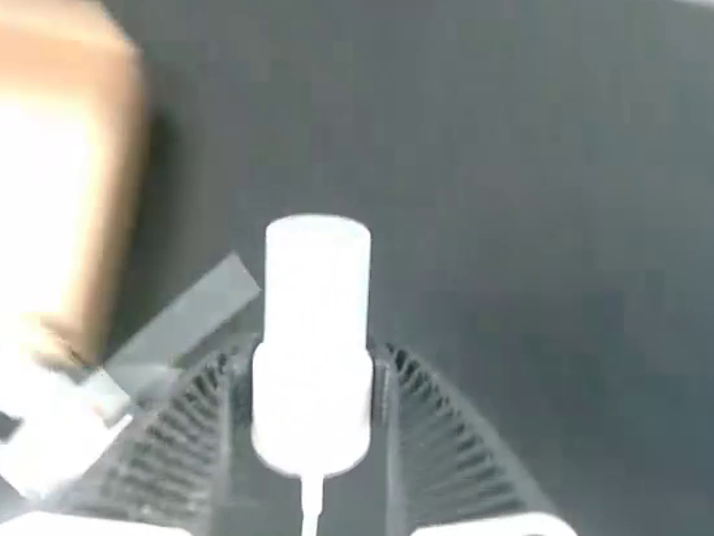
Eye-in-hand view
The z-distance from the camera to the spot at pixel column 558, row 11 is 38.1 centimetres.
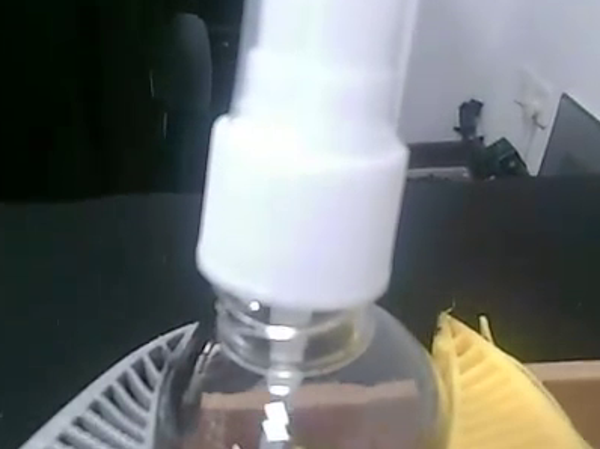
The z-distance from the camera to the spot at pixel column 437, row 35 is 165.7 centimetres.
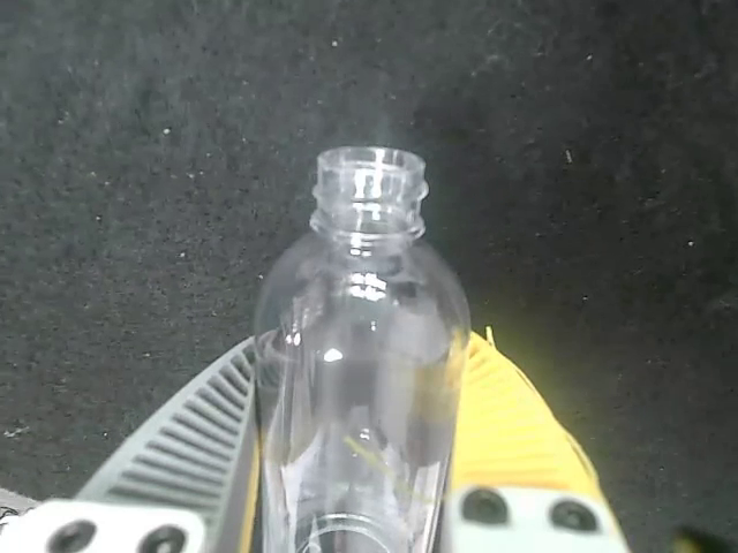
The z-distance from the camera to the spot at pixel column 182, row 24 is 11.7 centimetres.
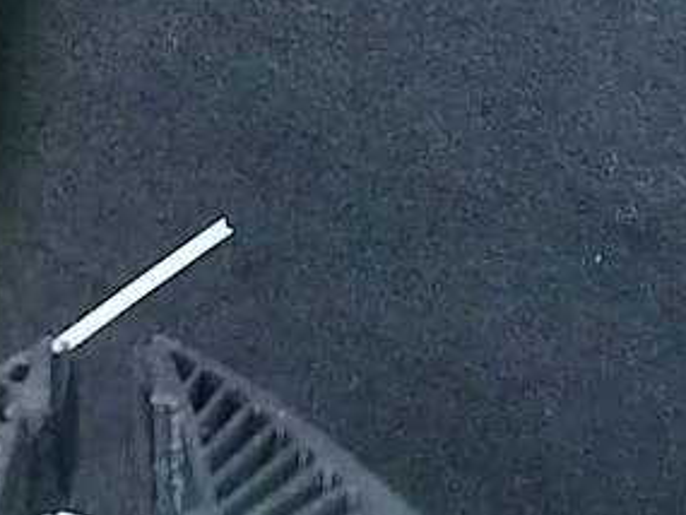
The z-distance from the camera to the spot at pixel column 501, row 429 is 21.0 centimetres.
